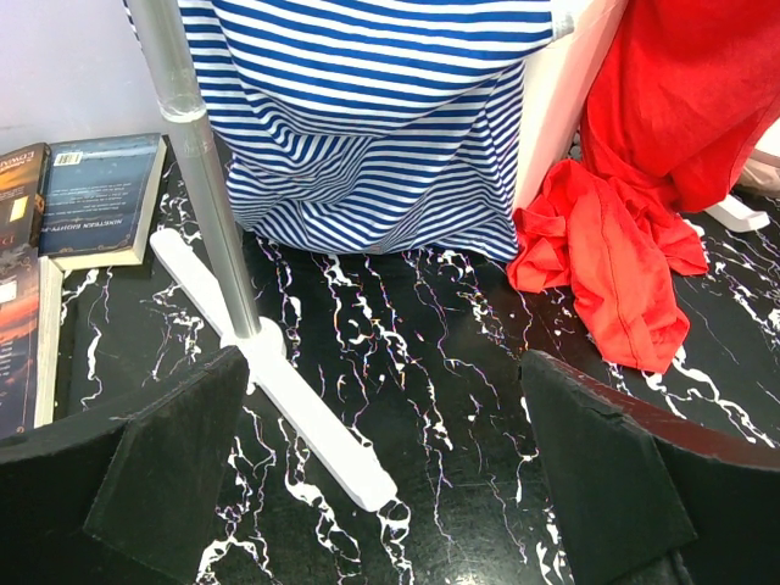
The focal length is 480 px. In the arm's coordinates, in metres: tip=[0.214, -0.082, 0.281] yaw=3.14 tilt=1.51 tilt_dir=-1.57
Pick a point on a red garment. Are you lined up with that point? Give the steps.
Red garment: pixel (684, 98)
Going straight down, the gripper lands at: (375, 534)
Gap right in the image ≈ 0.264 m
Gap up in the image ≈ 0.322 m
Image right, in the arm's axes = (cos(yaw), sin(yaw)) = (cos(3.14), sin(3.14)) = (-1.000, 0.002)
Image up, in the arm's axes = (-sin(yaw), cos(yaw)) = (-0.002, -1.000)
Move = gap right * image right + gap up * image up = 0.264 * (-1.000, 0.002) + 0.322 * (-0.002, -1.000) = (-0.265, -0.321) m
Target = tip + move = (0.214, -0.082) + (-0.265, -0.321) = (-0.051, -0.403) m
Distance to move = sqrt((-0.265)^2 + (-0.321)^2) = 0.416 m
Lined up (within 0.02 m)? 0.416 >= 0.02, so no
